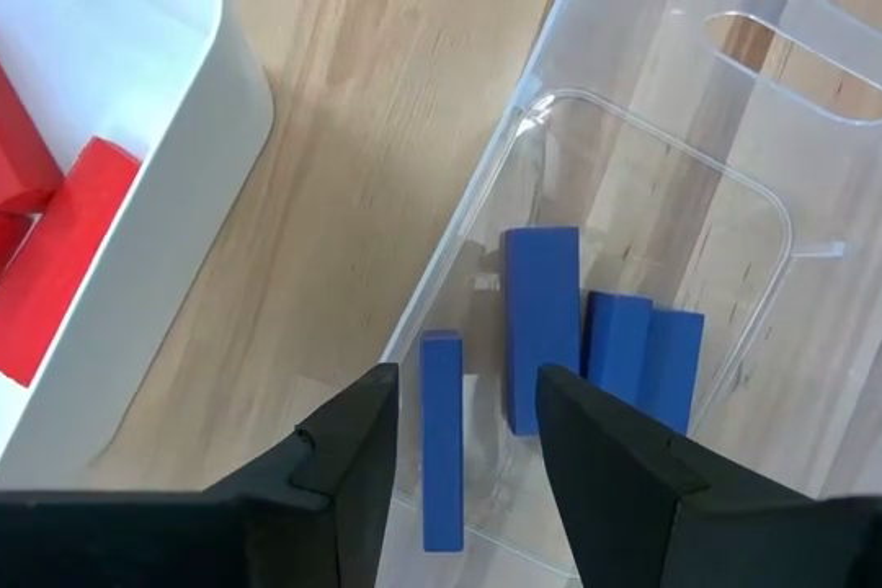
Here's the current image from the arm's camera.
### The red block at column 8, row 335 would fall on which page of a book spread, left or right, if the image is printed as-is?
left

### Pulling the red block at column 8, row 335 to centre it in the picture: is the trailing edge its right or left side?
left

